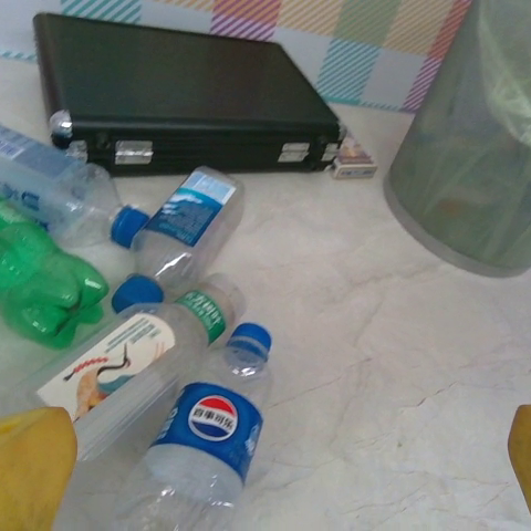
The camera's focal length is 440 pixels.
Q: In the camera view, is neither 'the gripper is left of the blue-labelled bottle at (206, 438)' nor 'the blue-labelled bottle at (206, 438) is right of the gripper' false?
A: no
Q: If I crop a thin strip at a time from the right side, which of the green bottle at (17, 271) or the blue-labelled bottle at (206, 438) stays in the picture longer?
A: the green bottle
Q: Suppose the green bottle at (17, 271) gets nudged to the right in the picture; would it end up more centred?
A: yes
